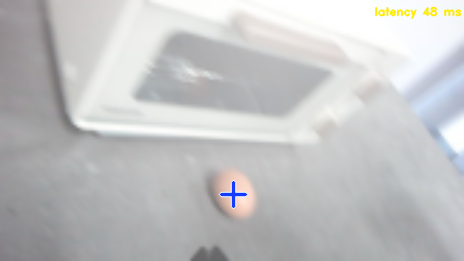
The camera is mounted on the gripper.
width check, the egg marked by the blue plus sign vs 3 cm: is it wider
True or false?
true
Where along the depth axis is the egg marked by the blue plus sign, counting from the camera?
41.1 cm
